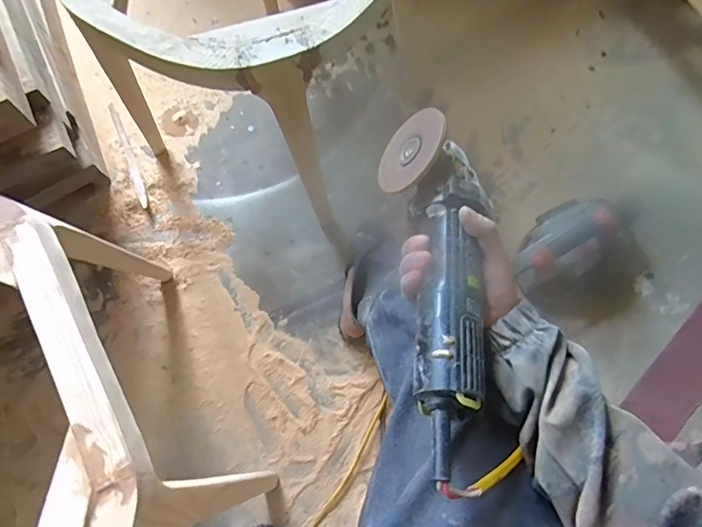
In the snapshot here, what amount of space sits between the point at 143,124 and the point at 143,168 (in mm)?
130

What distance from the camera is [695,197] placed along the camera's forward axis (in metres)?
1.06

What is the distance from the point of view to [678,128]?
3.581ft

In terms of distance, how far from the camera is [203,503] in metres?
0.60

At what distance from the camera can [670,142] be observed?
108.5 cm

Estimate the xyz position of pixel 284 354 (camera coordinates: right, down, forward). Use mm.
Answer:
(-138, 188, 969)

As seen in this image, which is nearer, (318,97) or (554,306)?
(554,306)

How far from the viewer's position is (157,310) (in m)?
1.02

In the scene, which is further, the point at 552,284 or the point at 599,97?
the point at 599,97

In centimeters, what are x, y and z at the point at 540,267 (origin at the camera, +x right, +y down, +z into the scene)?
(37.5, 0.8, 92.7)

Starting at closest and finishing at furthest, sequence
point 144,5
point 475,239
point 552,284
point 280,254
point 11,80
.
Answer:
point 475,239, point 11,80, point 552,284, point 280,254, point 144,5

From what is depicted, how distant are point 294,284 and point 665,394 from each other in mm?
778

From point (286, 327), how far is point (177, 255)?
0.30 meters

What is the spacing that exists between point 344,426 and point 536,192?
2.203ft

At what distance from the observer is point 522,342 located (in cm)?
41.4

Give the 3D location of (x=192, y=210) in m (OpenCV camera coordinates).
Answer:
(-0.371, -0.123, 1.093)

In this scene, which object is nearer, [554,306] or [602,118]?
[554,306]

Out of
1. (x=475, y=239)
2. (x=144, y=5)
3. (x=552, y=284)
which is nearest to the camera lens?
(x=475, y=239)

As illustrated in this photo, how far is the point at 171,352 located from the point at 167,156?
477mm

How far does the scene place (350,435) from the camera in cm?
90.7

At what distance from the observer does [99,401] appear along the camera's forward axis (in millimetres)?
508

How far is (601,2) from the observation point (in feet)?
3.87

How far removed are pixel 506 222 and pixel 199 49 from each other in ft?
2.37
